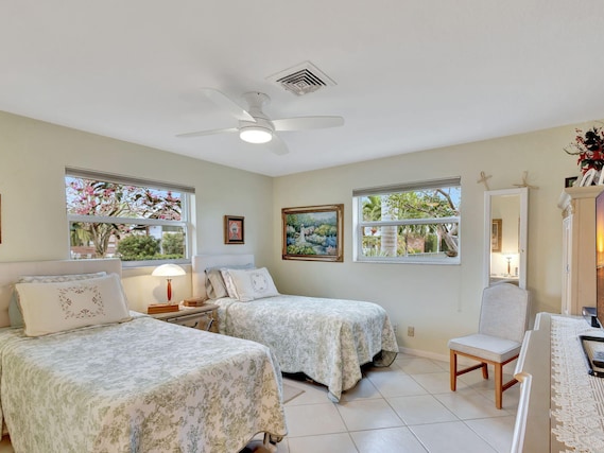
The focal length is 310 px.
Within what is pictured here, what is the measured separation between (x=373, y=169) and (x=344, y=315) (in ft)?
6.29

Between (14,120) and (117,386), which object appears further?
(14,120)

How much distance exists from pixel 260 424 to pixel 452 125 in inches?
106

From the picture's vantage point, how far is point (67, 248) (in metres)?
2.79

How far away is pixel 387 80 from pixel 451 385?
2539 millimetres

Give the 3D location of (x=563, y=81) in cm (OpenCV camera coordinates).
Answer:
(160, -89, 181)

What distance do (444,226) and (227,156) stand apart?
264 cm

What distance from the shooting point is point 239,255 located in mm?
4167

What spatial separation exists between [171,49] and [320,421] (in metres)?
2.57

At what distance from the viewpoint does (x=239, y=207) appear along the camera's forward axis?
14.0ft

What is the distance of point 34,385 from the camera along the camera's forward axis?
1609mm

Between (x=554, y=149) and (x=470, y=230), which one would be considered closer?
(x=554, y=149)

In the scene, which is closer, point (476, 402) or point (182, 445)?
point (182, 445)

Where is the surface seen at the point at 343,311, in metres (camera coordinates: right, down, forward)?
(0.40, 0.81, 2.89)

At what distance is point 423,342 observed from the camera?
3408 millimetres

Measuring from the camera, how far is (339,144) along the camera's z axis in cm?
317

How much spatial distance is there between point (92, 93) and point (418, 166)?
120 inches

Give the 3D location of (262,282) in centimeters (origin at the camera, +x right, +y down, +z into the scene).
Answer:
(-47, 68, 372)

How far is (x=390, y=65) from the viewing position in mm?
1689

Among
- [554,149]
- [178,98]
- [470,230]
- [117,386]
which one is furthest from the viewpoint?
[470,230]

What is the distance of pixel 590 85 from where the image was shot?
6.08 feet

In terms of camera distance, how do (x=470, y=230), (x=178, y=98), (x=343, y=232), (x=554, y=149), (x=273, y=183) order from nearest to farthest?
(x=178, y=98) → (x=554, y=149) → (x=470, y=230) → (x=343, y=232) → (x=273, y=183)

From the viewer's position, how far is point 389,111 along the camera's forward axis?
7.60 feet
